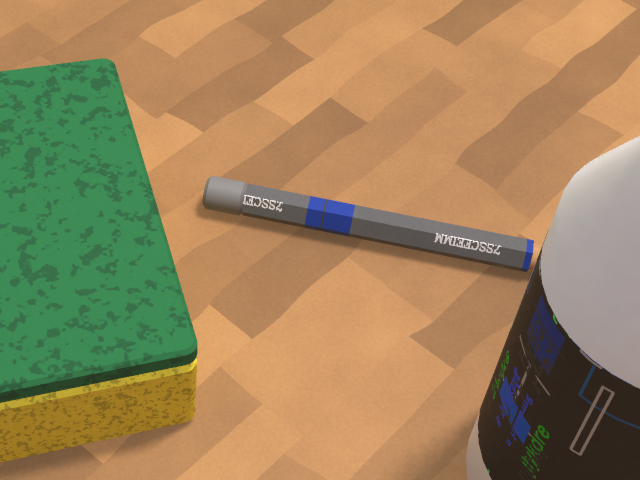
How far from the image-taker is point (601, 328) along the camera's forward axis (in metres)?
0.209

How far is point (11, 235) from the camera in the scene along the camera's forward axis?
277 mm

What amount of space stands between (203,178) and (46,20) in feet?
0.285

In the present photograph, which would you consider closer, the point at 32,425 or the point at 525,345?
the point at 525,345

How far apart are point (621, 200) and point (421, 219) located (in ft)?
0.400

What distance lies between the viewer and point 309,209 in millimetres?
324

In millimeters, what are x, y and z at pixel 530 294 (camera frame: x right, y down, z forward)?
(43, 11, 234)

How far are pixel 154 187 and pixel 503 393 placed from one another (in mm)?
131

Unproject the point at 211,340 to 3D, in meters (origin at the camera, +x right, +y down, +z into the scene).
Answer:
(-0.029, 0.026, 0.302)

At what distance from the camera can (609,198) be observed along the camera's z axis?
0.209m

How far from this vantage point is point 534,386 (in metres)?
0.236

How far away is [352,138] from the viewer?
357 mm

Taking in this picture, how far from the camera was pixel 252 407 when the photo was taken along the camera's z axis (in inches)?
11.43

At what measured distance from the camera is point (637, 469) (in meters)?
0.230

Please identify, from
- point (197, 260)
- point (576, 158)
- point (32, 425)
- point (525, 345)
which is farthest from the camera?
point (576, 158)

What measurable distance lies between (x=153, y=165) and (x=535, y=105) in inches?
4.98

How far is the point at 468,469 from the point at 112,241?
0.104 metres

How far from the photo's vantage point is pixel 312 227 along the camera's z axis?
32.7 centimetres

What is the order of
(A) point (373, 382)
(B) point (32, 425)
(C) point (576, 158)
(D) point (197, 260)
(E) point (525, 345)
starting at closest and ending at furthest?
(E) point (525, 345)
(B) point (32, 425)
(A) point (373, 382)
(D) point (197, 260)
(C) point (576, 158)

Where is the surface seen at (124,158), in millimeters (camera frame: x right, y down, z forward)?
(-51, -21, 297)

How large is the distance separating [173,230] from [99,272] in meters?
0.055

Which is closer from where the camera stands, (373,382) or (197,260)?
(373,382)
